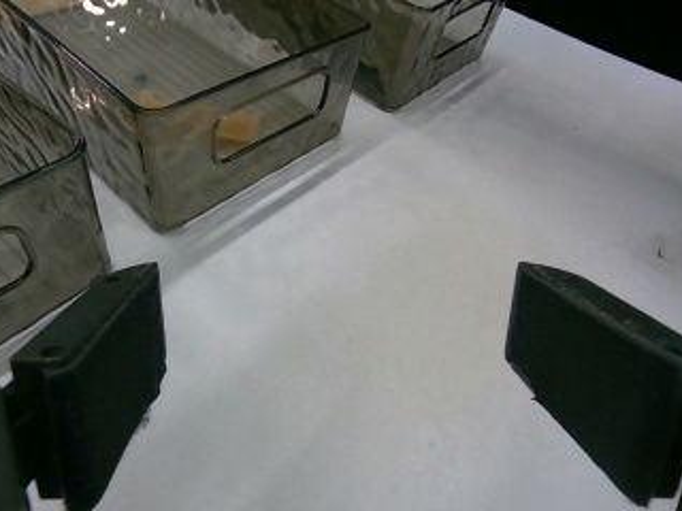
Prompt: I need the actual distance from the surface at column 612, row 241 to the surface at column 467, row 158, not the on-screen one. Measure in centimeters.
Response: 10.5 centimeters

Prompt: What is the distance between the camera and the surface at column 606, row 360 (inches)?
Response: 3.0 inches

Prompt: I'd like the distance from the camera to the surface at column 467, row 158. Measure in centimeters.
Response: 33.2 centimeters

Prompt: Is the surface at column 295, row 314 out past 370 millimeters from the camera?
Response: No

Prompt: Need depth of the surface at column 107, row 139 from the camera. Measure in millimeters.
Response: 215 millimeters

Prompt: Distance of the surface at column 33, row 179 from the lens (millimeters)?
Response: 148 millimeters

